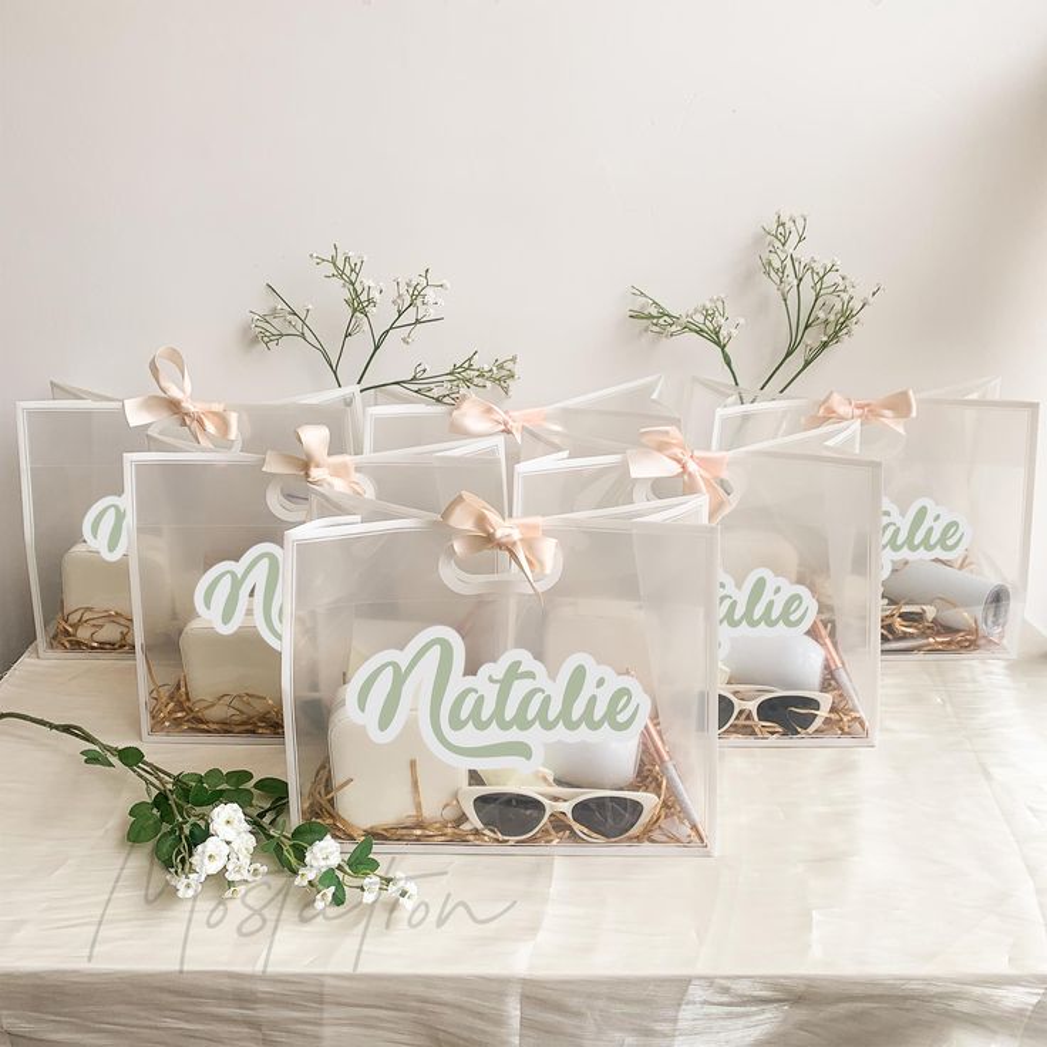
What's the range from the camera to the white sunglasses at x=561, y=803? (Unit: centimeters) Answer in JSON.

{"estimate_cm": 127.0}

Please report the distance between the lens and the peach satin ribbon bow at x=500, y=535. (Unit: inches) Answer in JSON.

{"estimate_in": 48.3}

